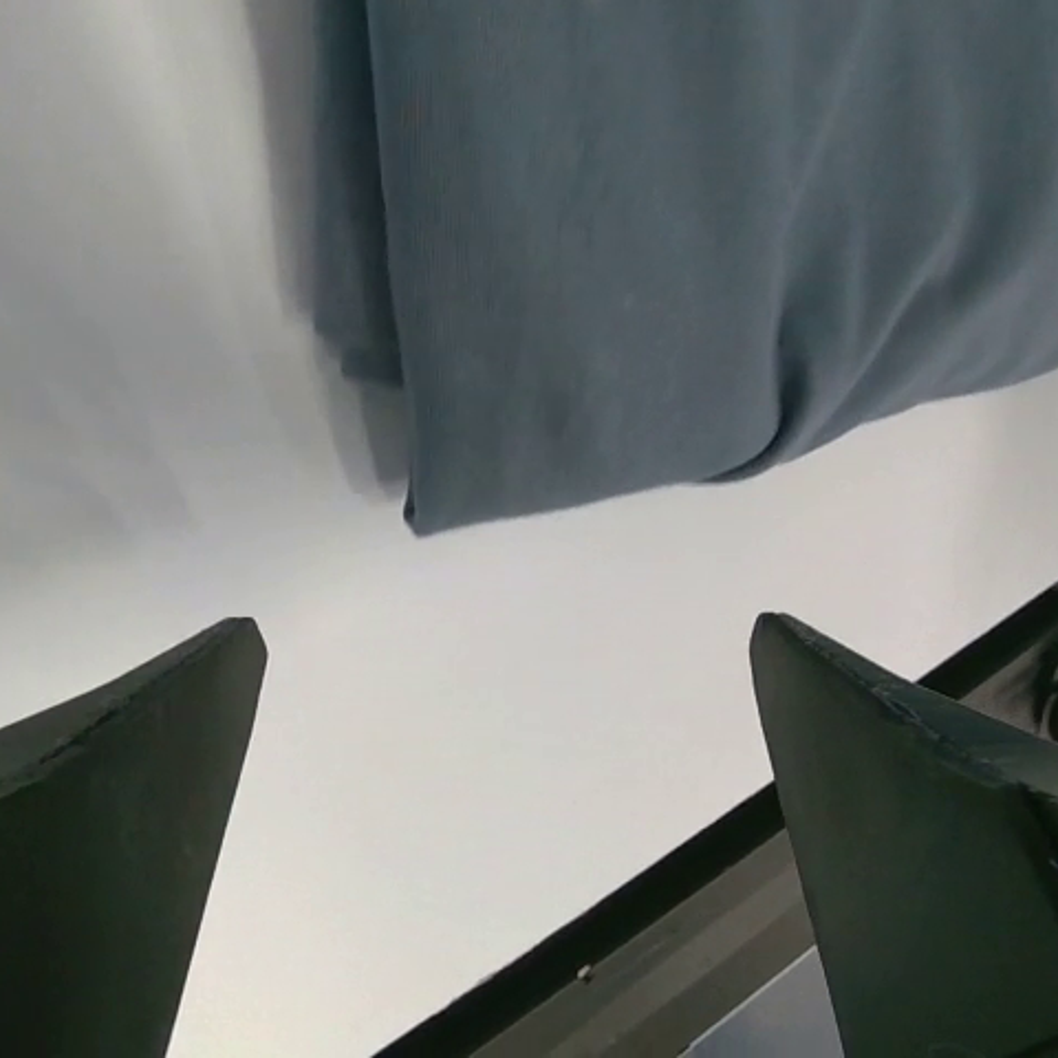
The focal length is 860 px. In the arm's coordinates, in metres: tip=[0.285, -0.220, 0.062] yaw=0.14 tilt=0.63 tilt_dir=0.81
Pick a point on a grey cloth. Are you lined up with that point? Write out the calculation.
Grey cloth: at (704, 236)
Spot straight below the gripper: (394, 521)
Offset right in the image: about 0.062 m
Offset up in the image: about 0.055 m
Image right, in the arm's axes = (cos(yaw), sin(yaw)) = (cos(0.14), sin(0.14)) = (0.990, 0.140)
Image up, in the arm's axes = (-sin(yaw), cos(yaw)) = (-0.140, 0.990)
Move = offset right * image right + offset up * image up = 0.062 * (0.990, 0.140) + 0.055 * (-0.140, 0.990) = (0.054, 0.063) m
Goal = tip + move = (0.285, -0.220) + (0.054, 0.063) = (0.339, -0.157) m
Length of the move = sqrt(0.054^2 + 0.063^2) = 0.083 m
Lined up (within 0.02 m)? 0.083 >= 0.02, so no
